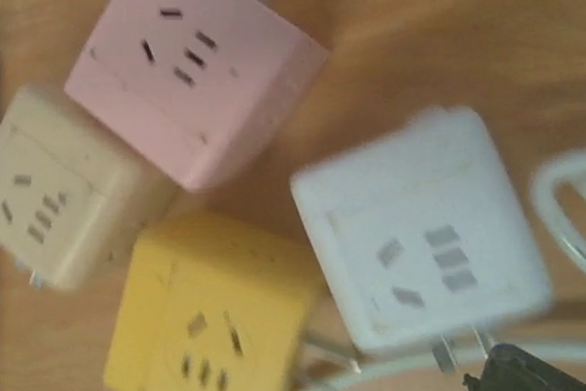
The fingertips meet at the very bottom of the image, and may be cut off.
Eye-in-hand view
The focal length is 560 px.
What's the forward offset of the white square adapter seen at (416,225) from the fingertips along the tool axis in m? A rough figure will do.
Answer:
around 0.06m
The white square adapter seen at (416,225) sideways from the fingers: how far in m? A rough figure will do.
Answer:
0.05m right
